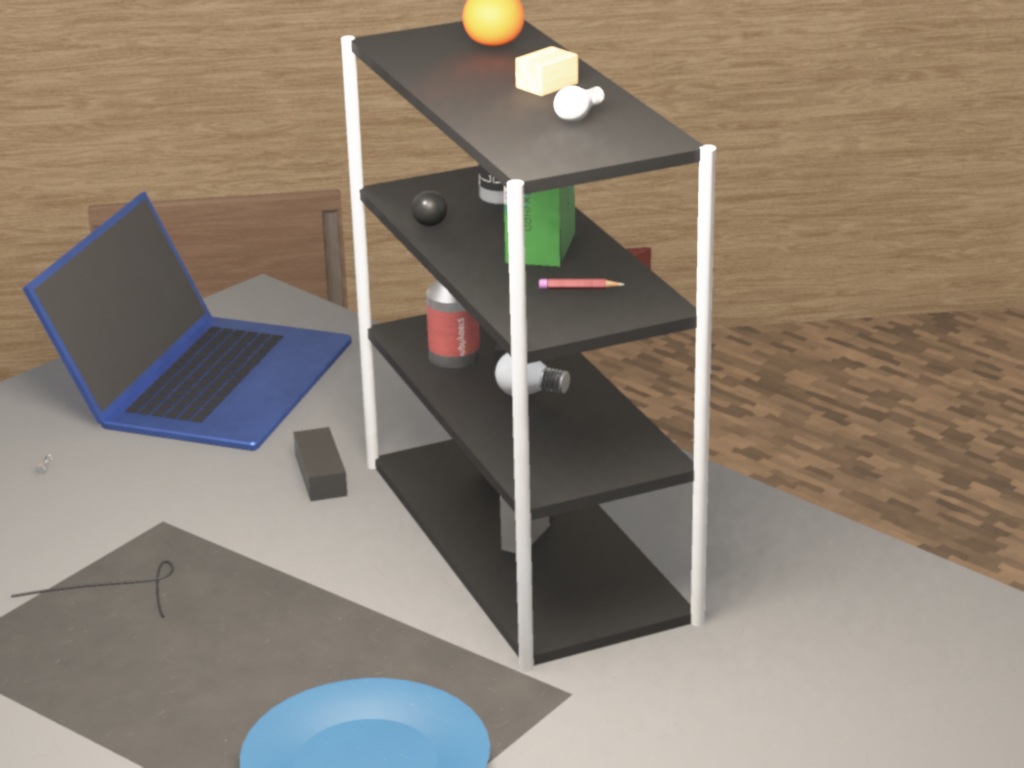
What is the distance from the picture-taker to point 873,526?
4.258m

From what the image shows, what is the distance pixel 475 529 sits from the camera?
8.327 ft

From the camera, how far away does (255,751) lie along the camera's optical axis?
2164 millimetres

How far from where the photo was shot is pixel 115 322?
2878 millimetres

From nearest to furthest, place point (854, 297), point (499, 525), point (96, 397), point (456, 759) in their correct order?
point (456, 759) < point (499, 525) < point (96, 397) < point (854, 297)

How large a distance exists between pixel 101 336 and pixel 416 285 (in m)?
2.109

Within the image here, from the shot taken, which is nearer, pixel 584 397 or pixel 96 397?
pixel 584 397

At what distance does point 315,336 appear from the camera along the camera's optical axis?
3008 mm

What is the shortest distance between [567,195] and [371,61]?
26.9 cm

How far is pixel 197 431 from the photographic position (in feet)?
9.087

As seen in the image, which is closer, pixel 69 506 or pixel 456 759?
pixel 456 759

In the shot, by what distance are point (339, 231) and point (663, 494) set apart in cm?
119.5

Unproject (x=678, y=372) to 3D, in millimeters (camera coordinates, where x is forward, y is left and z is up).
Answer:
(4865, -375, 26)

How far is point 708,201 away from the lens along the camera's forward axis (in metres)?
2.140

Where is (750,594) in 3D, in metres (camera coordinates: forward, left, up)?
(2.426, -0.268, -0.237)

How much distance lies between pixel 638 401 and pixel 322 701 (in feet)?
8.420

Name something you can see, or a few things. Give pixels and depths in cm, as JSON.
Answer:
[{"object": "bulb", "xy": [535, 377], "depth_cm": 241.2}]

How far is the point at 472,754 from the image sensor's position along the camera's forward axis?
215.4 cm
